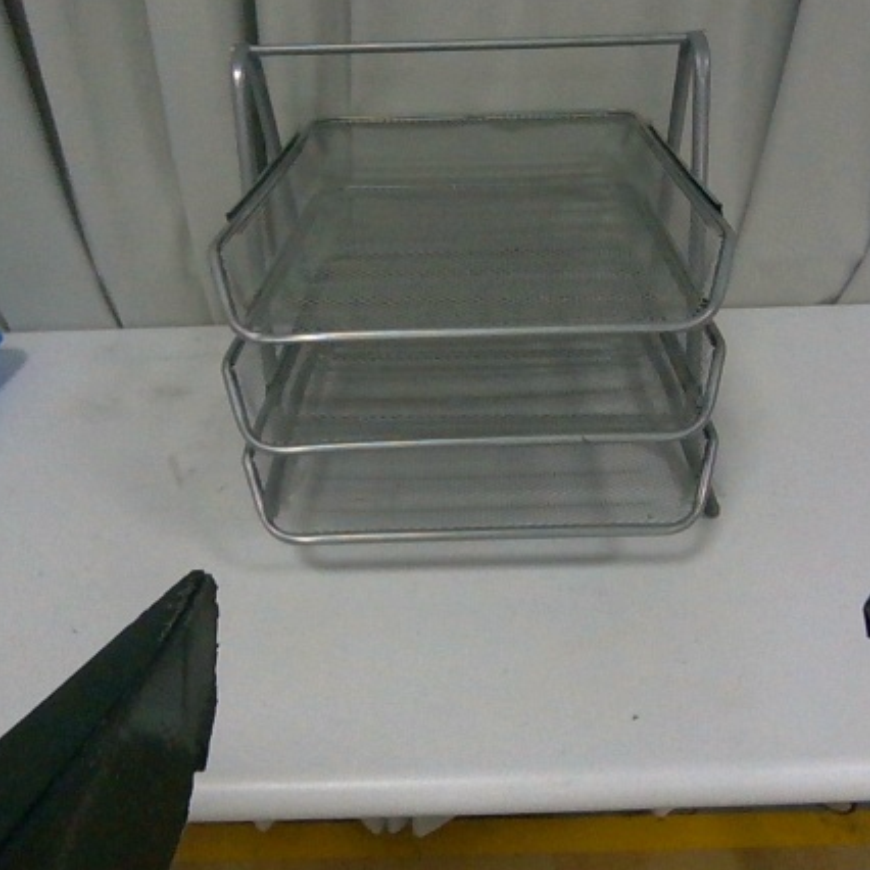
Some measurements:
- gripper lateral delta to the rack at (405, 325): left: 0.030 meters
- end effector approach distance the rack: 0.277 meters
